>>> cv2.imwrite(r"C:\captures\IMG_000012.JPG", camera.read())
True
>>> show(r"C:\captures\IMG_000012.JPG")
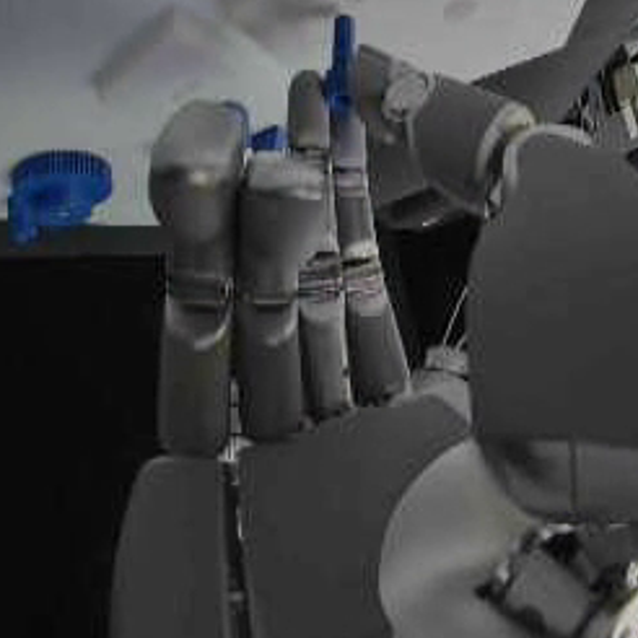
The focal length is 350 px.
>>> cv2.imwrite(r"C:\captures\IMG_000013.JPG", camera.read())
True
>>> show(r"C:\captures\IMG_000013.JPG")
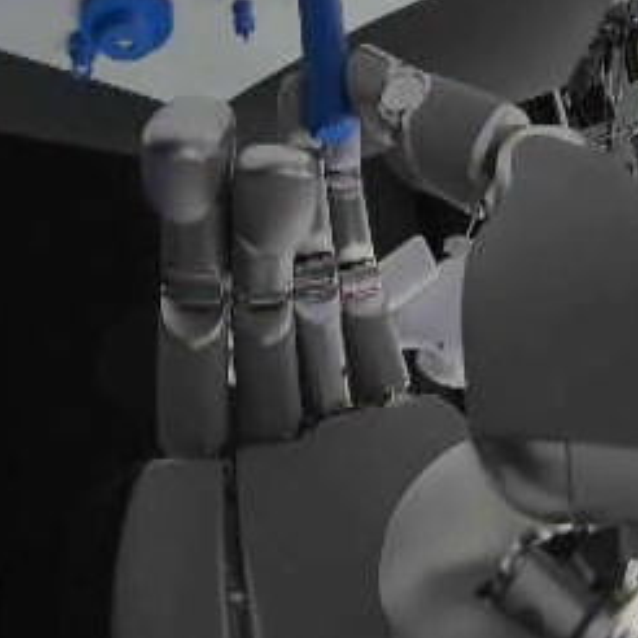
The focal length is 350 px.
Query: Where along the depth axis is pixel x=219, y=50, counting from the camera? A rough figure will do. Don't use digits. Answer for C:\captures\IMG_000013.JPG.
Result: twenty-four centimetres
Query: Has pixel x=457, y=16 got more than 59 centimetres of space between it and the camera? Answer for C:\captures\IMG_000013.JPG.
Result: nope
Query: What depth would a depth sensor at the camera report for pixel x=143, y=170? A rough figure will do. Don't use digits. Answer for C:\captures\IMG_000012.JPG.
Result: twenty-one centimetres
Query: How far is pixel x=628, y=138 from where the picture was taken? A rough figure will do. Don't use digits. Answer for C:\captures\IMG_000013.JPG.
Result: seventy-seven centimetres
